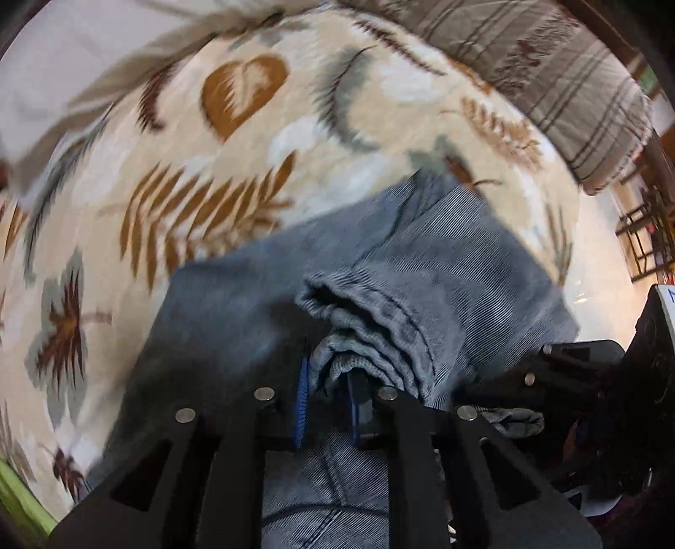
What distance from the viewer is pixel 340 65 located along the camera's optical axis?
0.807 ft

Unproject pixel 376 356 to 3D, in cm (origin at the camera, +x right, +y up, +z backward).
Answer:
(2.1, -3.3, -10.1)

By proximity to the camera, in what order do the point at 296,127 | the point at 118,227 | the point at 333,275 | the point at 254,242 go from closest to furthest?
the point at 333,275, the point at 254,242, the point at 118,227, the point at 296,127

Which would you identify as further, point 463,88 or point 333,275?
point 463,88

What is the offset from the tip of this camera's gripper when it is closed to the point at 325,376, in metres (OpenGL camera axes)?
(0.000, -0.010, 0.021)

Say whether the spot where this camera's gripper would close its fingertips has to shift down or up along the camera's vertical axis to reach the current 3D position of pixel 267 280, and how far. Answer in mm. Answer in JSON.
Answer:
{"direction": "up", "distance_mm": 32}

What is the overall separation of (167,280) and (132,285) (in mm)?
33

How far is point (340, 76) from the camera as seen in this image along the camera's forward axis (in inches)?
9.39

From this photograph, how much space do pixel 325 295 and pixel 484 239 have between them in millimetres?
122

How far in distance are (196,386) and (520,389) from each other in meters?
0.178

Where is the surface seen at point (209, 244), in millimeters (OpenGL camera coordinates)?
(-82, 22, -171)

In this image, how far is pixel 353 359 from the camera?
101 mm

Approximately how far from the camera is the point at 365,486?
0.112m

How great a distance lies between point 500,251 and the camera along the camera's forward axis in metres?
0.154

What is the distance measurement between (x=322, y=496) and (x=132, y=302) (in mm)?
182

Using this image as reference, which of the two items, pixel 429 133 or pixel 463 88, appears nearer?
pixel 429 133

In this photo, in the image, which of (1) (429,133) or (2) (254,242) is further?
(1) (429,133)

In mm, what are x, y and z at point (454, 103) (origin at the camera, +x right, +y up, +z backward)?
(161, 215, -240)

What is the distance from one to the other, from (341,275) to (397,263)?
0.040 m

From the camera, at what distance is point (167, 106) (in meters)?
0.207

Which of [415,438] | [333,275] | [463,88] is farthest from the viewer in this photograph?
[463,88]

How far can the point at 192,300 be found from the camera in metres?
0.130

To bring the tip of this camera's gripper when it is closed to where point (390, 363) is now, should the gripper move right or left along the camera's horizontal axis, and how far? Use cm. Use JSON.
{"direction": "right", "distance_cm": 2.8}

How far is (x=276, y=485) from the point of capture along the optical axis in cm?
11.2

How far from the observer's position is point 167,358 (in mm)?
120

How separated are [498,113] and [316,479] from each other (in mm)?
446

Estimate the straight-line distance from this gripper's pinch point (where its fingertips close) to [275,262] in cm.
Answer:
5.1
